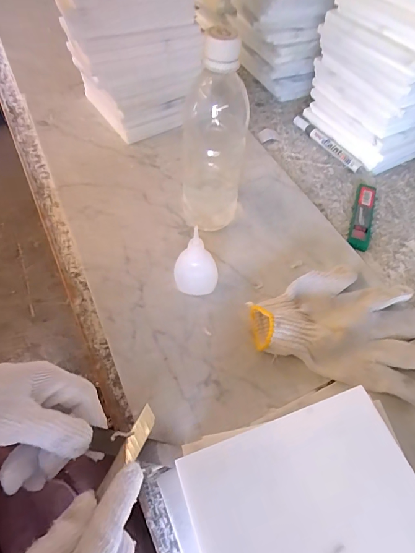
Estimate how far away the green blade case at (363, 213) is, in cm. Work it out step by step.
Edges: (367, 185), (357, 250)
True span across the line of sight ≈ 8.7 cm
Apparent span = √((367 − 357)² + (250 − 185)²) = 66 px
Focal length ≈ 350 px
Depth = focal length × true span ÷ apparent span = 350 × 8.7 ÷ 66 = 46.1 cm
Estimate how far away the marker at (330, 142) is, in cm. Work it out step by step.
Edges: (294, 116), (359, 169)
True span across the line of sight ≈ 13.0 cm
Apparent span = √((359 − 294)² + (169 − 116)²) = 84 px
Depth = focal length × true span ÷ apparent span = 350 × 13.0 ÷ 84 = 54.2 cm
